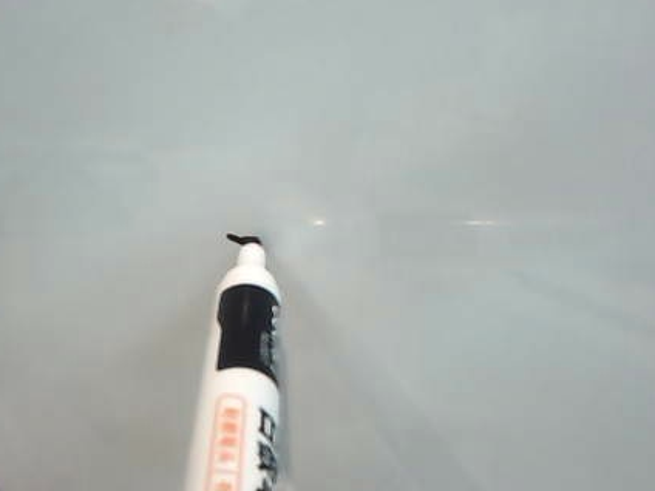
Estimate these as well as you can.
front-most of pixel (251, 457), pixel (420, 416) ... pixel (251, 457)
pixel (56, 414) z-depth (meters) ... 0.283
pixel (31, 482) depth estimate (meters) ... 0.315
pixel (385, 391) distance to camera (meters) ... 0.178
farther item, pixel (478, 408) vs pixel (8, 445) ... pixel (8, 445)
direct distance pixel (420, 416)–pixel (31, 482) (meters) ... 0.223
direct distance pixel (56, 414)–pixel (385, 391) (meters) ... 0.167
